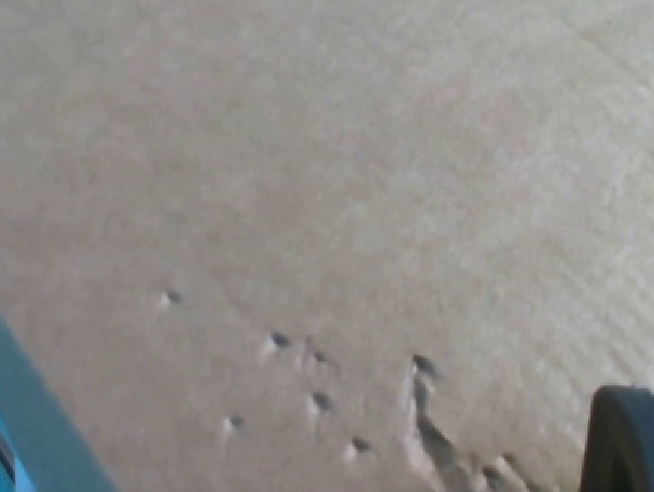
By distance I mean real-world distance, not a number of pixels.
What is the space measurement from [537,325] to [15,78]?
3.66 inches

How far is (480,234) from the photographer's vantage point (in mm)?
139

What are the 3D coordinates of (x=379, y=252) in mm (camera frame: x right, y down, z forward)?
(8, 1, 136)

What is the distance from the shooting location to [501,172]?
0.145 meters

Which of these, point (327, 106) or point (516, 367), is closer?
point (516, 367)

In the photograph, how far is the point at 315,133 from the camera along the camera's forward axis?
0.484 ft

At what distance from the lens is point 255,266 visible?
5.23 inches

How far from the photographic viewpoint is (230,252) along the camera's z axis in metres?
0.134

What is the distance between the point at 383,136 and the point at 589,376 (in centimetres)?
5.0

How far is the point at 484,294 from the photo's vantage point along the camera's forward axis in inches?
5.23

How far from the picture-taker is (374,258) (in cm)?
13.5

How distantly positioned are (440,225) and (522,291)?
0.016 m

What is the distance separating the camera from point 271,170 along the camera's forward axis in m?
0.143

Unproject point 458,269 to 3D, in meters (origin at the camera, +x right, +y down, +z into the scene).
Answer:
(0.020, 0.003, 0.135)

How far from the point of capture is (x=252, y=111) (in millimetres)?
149

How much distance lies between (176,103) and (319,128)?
0.024 meters

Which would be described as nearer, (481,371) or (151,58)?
(481,371)

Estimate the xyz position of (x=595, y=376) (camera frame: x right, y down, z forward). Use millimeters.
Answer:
(37, 18, 127)
